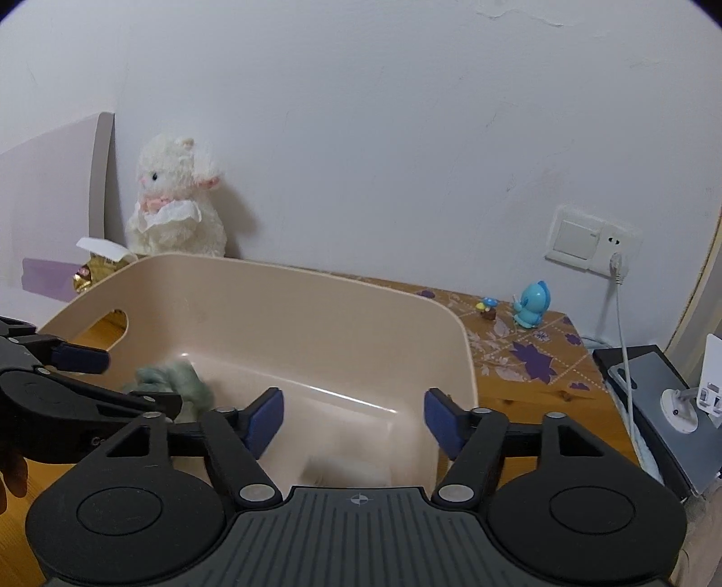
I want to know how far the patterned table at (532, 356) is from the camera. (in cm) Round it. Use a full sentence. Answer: Looking through the camera, the patterned table at (532, 356) is about 40 centimeters away.
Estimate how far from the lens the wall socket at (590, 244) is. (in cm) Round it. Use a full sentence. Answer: Looking through the camera, the wall socket at (590, 244) is about 44 centimeters away.
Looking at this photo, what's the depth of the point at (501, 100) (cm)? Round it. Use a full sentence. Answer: Seen from the camera, the point at (501, 100) lies at a depth of 37 centimeters.
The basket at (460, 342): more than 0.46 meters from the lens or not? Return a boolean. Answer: false
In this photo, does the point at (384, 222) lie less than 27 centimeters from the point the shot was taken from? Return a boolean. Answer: false
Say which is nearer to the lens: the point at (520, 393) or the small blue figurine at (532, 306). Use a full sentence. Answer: Weighing the point at (520, 393) against the small blue figurine at (532, 306) for camera distance, the nearer is the point at (520, 393).
